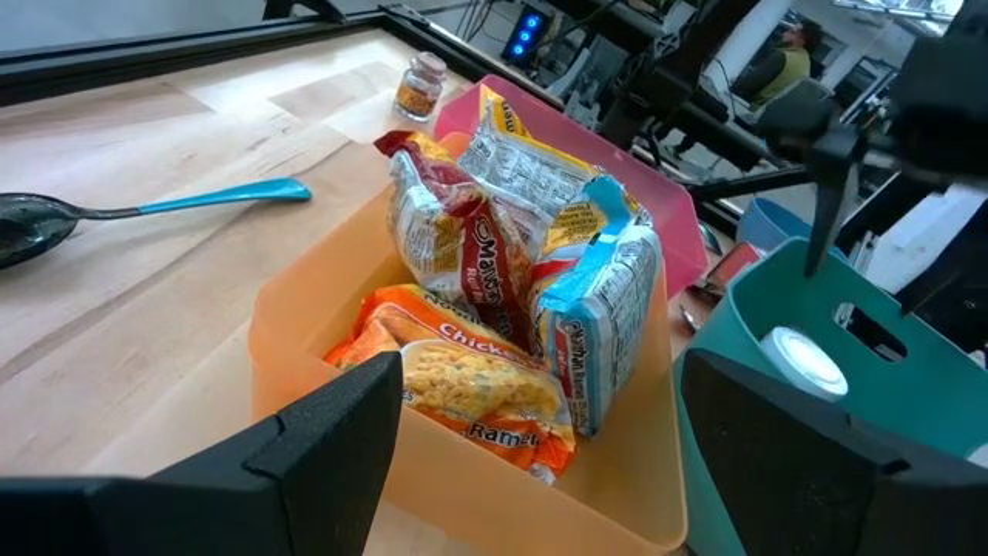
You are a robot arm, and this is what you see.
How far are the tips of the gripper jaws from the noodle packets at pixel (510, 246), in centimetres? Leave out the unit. 14.9
